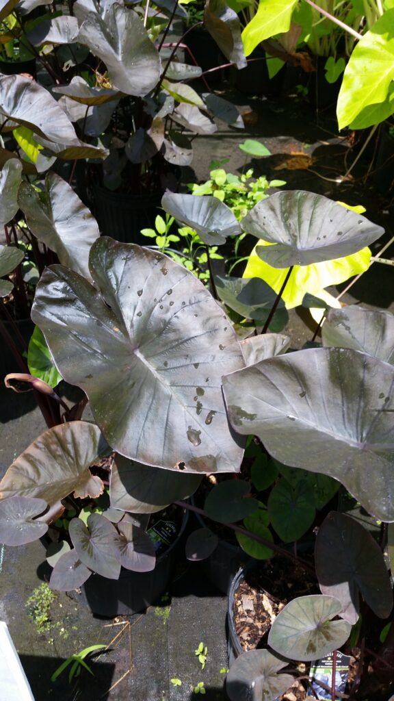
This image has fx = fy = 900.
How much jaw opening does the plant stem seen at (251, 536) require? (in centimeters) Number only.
0.9
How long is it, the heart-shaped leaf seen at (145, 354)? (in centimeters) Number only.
37.6
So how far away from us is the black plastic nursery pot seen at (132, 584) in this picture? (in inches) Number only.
63.0
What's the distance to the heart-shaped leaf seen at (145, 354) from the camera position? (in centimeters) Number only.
134.8
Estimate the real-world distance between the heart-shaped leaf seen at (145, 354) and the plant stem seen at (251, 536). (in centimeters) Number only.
36.1
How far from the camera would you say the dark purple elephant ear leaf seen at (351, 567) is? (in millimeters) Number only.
1327
